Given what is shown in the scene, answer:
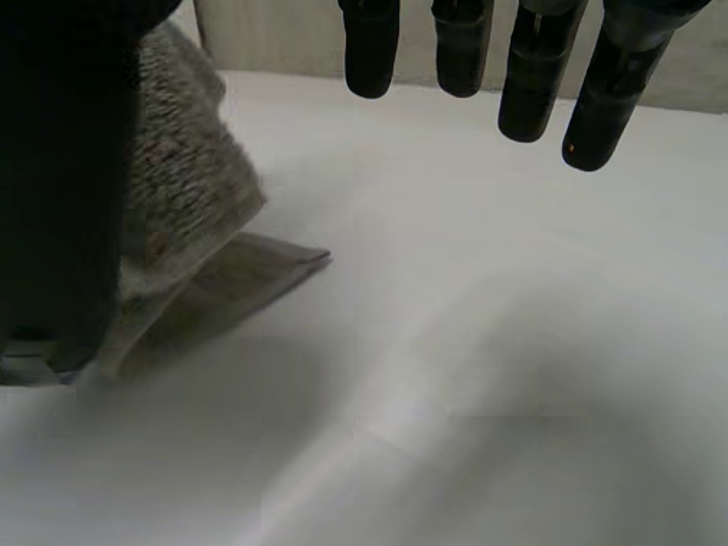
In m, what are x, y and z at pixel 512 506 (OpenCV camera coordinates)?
(0.046, 0.072, 0.173)

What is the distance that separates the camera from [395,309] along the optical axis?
0.27 metres

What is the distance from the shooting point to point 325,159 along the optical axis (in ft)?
1.56

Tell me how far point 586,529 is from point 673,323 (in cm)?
12.3

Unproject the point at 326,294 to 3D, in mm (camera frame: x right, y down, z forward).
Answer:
(-19, 11, 285)

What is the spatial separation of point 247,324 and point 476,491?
133mm

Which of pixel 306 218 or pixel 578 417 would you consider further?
pixel 306 218

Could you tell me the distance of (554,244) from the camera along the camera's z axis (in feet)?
1.06

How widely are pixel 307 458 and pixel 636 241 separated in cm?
22.8

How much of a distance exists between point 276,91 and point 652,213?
0.55 meters

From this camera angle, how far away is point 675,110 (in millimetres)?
583

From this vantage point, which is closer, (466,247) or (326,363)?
(326,363)

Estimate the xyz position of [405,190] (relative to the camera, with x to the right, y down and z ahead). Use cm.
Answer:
(2.9, -5.7, 40.2)

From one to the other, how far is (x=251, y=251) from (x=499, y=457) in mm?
193

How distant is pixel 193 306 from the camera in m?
0.28

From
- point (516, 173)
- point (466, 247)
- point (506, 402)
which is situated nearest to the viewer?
point (506, 402)

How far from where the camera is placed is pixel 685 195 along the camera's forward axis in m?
0.38

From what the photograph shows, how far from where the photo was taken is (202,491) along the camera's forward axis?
0.18 m

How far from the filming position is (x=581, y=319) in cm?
25.7

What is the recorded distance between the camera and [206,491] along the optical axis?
182mm

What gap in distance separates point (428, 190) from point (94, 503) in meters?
0.29

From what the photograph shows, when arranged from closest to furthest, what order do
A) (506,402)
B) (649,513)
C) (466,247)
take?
(649,513) < (506,402) < (466,247)
